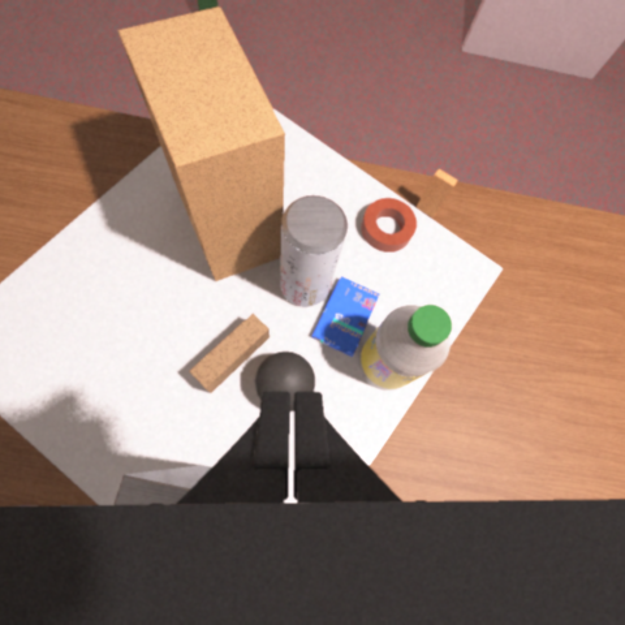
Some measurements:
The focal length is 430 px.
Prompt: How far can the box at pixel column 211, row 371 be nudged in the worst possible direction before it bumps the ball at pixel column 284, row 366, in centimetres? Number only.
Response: 2

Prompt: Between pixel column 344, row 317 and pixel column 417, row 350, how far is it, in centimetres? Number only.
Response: 13

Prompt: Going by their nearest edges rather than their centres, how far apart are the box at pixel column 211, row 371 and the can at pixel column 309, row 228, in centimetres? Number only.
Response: 4

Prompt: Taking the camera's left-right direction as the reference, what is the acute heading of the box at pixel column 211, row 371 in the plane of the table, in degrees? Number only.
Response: 46

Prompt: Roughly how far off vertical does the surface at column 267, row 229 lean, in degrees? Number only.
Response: 0

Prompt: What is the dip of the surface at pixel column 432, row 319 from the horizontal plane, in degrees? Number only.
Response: 0

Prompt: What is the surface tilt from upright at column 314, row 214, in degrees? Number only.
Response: 90

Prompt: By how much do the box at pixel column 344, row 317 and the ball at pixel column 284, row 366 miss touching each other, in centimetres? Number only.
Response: 3

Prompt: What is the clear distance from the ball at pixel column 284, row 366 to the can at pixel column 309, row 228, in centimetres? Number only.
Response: 6

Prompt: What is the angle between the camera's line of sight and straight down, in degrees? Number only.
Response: 19

